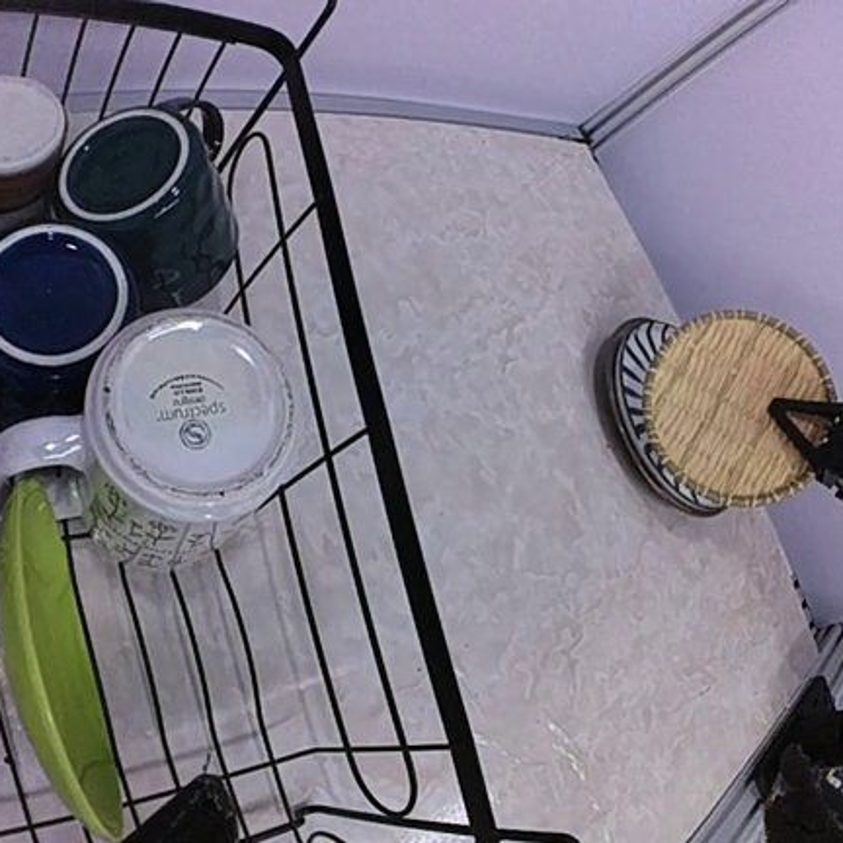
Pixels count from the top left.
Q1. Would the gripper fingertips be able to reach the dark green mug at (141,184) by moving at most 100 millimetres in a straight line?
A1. no

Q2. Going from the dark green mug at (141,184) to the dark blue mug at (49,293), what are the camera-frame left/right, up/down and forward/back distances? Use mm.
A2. 21 millimetres left, then 60 millimetres down, then 34 millimetres back

